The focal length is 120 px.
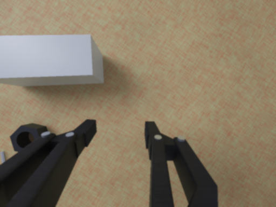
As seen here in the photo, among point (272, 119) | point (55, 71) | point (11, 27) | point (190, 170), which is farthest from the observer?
point (272, 119)

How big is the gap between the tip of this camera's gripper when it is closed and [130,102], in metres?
0.07

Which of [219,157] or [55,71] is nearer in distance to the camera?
[55,71]

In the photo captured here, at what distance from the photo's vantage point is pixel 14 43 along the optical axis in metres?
0.11

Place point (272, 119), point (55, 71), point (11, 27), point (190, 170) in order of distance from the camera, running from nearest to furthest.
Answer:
point (190, 170), point (55, 71), point (11, 27), point (272, 119)

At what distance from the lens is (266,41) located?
17.9 cm

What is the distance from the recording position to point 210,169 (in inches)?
6.85

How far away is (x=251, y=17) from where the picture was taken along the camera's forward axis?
6.96 inches

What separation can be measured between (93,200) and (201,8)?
31.8 cm

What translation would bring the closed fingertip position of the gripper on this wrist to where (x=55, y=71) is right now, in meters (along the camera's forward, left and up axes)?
(0.008, 0.064, 0.051)

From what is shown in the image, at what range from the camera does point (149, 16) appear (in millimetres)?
167

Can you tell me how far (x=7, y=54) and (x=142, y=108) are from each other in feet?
0.50

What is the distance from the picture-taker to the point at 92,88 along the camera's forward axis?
6.40 inches

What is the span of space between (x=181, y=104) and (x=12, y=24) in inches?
10.08

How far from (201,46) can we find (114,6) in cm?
13.8

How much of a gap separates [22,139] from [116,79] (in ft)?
0.46

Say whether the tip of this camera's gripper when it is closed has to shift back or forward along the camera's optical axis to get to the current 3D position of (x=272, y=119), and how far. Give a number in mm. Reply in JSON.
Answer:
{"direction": "forward", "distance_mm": 75}

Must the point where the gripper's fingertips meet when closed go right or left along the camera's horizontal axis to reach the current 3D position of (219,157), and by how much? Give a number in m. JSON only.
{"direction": "right", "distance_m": 0.138}

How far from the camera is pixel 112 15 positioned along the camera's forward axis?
0.16 metres

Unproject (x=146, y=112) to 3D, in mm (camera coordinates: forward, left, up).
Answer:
(168, -12, -13)

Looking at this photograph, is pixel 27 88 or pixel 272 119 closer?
pixel 27 88

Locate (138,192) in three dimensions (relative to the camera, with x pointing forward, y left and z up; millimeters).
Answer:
(167, -1, -128)

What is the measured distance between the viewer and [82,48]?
0.375 feet

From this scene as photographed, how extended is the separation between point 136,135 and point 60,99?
4.58 inches

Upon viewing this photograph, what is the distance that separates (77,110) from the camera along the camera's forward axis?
0.16 metres

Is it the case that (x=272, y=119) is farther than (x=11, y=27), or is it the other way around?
(x=272, y=119)

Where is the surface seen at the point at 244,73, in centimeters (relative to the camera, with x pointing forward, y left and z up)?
(17.7, -16.3, 4.5)
